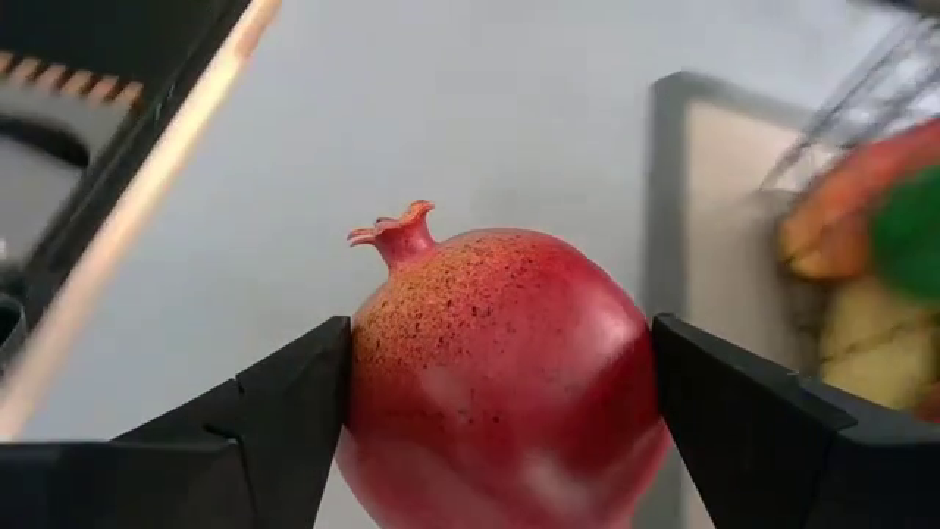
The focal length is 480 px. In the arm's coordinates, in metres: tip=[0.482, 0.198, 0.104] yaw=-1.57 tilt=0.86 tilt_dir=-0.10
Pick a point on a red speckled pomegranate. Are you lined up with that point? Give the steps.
Red speckled pomegranate: pixel (500, 384)
Spot straight below the gripper: (510, 343)
Offset right in the image ≈ -0.007 m
Offset up in the image ≈ -0.015 m
Image right, in the arm's axes = (cos(yaw), sin(yaw)) = (cos(-1.57), sin(-1.57)) = (0.001, -1.000)
Image up, in the arm's axes = (-sin(yaw), cos(yaw)) = (1.000, 0.001)
Move = offset right × image right + offset up × image up = -0.007 × (0.001, -1.000) + (-0.015) × (1.000, 0.001) = (-0.015, 0.007) m
Goal = tip + move = (0.482, 0.198) + (-0.015, 0.007) = (0.467, 0.205) m
Length of the move = √((-0.015)² + 0.007²) = 0.017 m
Lined up (within 0.02 m)? 0.017 < 0.02, so yes
